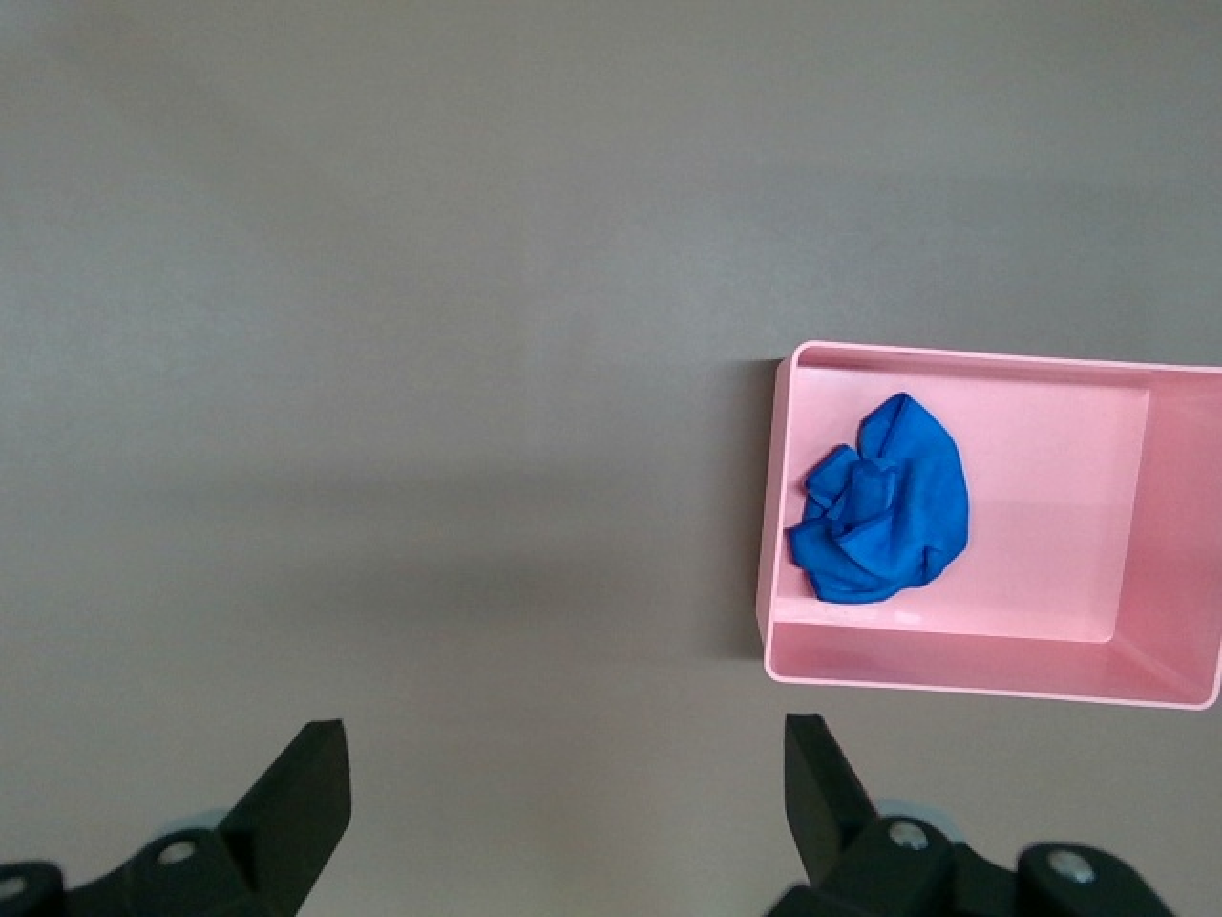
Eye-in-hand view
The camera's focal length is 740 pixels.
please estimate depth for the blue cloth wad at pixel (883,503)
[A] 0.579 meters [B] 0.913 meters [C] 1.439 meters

[A] 0.579 meters

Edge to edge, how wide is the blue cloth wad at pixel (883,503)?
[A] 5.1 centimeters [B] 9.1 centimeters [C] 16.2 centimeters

[C] 16.2 centimeters

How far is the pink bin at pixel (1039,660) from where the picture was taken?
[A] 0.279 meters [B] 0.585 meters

[B] 0.585 meters

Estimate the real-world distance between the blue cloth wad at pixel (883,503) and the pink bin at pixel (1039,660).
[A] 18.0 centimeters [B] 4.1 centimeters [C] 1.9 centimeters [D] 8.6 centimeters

[A] 18.0 centimeters

